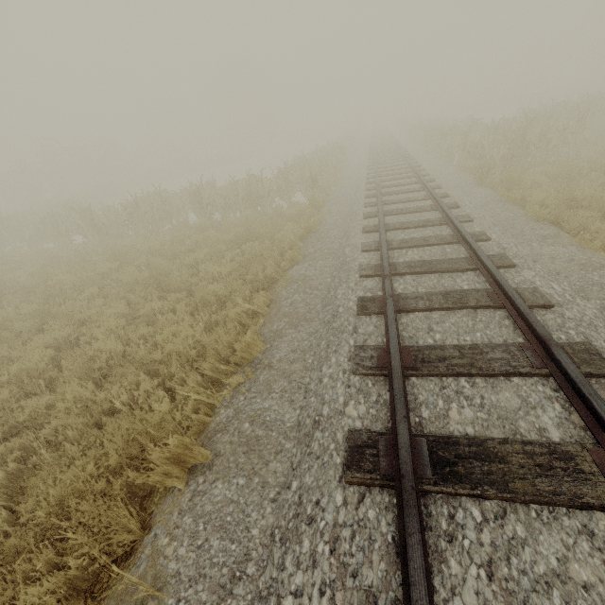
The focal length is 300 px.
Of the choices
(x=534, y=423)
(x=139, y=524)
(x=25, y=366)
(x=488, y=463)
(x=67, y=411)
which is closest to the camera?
(x=488, y=463)

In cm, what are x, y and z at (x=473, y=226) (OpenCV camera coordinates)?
(379, -169, 672)

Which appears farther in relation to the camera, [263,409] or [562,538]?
[263,409]

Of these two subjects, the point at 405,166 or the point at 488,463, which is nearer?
the point at 488,463

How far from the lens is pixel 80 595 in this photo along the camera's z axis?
2643mm

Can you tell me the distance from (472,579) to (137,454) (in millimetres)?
3293

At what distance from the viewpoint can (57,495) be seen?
2.88 meters

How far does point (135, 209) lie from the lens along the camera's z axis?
13.7 m

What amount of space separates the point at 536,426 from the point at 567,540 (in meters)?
0.87

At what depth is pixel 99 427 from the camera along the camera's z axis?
423 centimetres

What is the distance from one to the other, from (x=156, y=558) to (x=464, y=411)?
293cm

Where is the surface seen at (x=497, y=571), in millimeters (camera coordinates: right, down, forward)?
(1201, 1654, 1860)

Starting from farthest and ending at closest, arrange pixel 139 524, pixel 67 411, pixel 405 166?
1. pixel 405 166
2. pixel 67 411
3. pixel 139 524

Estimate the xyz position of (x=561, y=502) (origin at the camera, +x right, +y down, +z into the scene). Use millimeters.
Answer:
(1769, 1363, 2062)

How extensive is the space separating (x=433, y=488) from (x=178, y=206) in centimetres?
1641

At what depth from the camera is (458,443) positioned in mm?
2529

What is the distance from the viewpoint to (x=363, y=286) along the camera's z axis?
5219 mm

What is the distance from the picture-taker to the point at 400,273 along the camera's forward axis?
5.31 meters

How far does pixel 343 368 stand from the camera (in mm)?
3615

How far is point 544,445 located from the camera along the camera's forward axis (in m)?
2.40

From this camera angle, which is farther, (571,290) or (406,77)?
(406,77)
